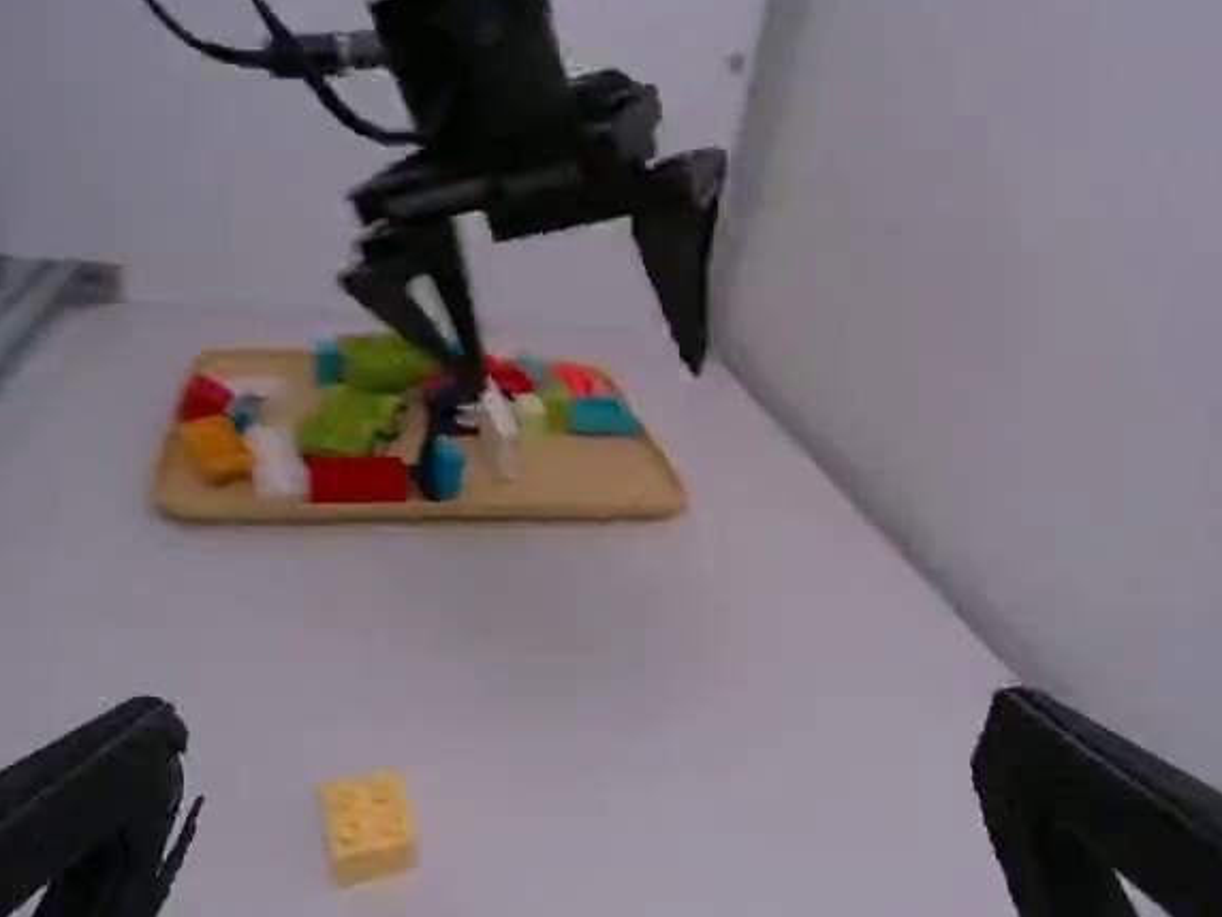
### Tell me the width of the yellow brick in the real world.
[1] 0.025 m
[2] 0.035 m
2

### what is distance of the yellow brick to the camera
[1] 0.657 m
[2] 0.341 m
2

